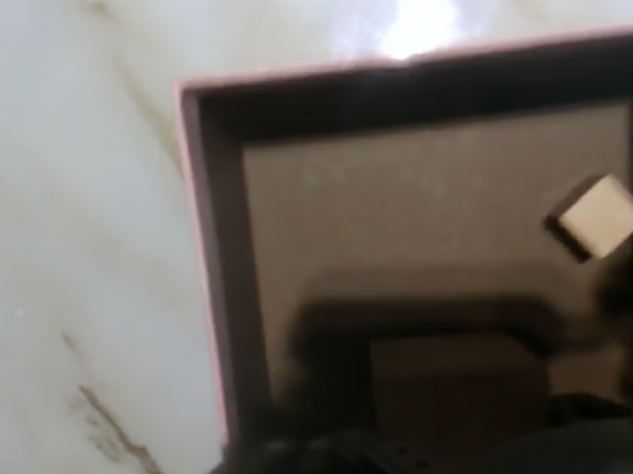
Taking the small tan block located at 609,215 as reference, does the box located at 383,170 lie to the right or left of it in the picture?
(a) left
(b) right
(a) left

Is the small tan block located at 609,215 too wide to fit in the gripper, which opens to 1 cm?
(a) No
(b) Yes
(b) Yes

